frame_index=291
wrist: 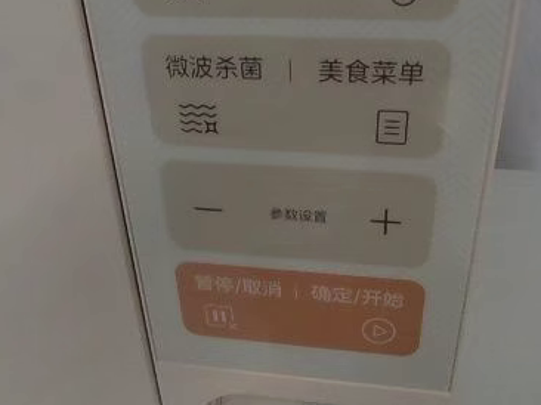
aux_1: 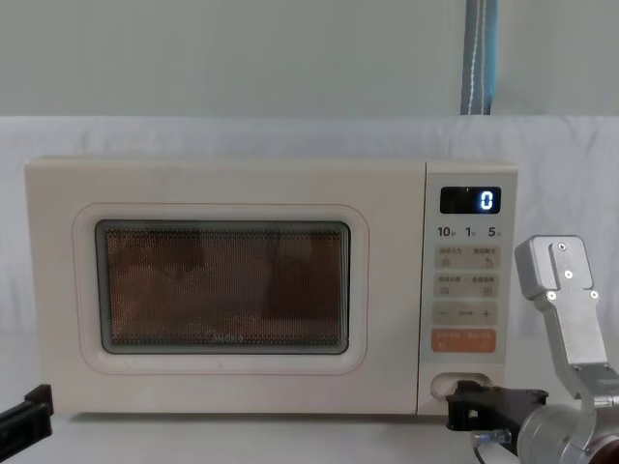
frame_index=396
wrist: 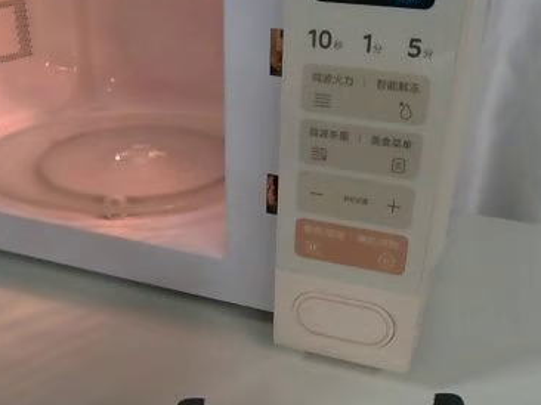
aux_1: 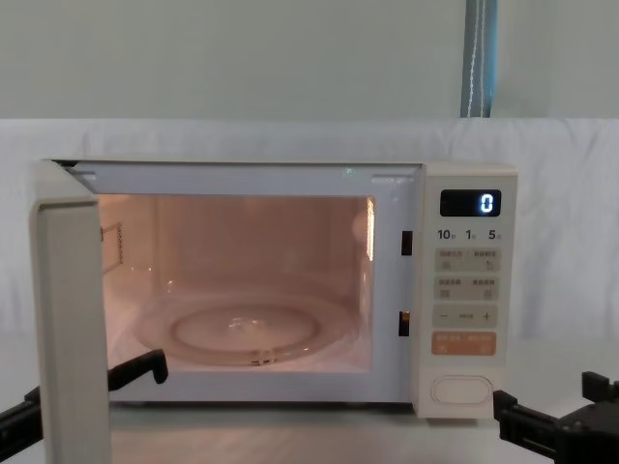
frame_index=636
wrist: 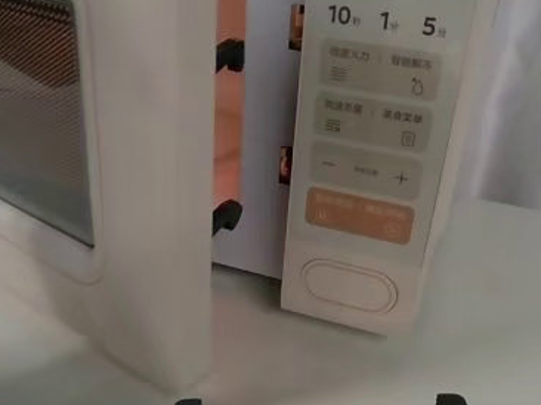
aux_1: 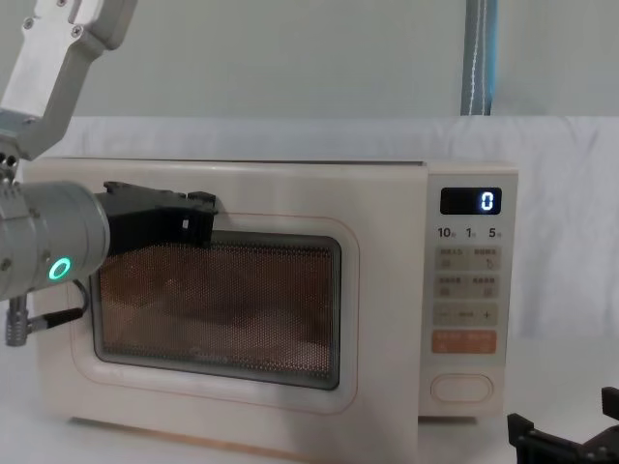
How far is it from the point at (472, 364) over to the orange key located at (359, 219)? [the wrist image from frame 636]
11.9 centimetres.

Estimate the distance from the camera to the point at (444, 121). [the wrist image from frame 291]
11.0 centimetres.

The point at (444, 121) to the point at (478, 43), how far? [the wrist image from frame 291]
1.5 centimetres.

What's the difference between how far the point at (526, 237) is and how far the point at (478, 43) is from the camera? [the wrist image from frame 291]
21.5 centimetres.

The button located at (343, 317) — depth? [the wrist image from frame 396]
31.9 centimetres.

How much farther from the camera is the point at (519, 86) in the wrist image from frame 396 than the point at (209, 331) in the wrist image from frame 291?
41.5 centimetres.

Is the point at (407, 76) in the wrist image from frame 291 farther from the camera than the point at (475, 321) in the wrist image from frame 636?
No.

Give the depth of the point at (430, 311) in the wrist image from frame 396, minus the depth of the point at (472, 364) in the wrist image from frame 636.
5.6 centimetres.

